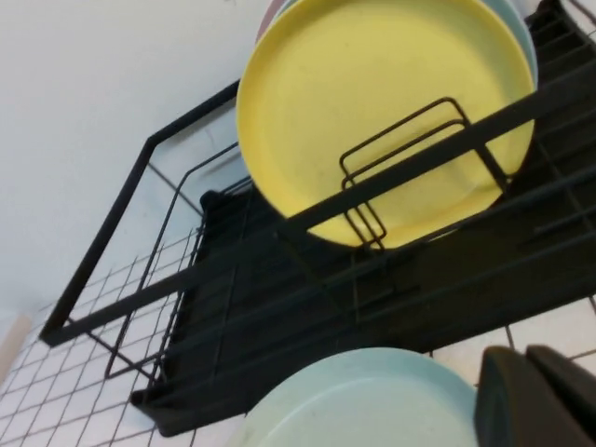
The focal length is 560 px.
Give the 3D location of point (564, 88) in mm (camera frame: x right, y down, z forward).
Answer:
(121, -63, 250)

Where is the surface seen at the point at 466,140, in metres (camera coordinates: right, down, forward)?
(0.083, -0.043, 0.268)

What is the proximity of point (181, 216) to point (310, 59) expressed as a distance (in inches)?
13.81

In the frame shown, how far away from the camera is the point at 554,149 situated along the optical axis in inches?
15.17

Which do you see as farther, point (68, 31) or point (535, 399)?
point (68, 31)

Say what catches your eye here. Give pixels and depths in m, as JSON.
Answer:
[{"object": "rack", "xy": [280, 308], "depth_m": 0.450}]

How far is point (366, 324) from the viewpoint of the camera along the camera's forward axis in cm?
38.2

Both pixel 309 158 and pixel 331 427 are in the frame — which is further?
pixel 309 158

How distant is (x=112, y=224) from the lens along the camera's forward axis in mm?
509

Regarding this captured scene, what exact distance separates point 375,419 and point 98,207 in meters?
0.489

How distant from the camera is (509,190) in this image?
1.245 ft

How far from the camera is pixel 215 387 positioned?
0.430 metres

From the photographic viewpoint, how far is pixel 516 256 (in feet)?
1.131

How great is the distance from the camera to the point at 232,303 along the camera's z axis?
0.495 m

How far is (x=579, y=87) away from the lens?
250mm

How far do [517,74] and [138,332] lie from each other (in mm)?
426

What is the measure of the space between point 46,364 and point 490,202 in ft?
1.748

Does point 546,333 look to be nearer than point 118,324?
Yes
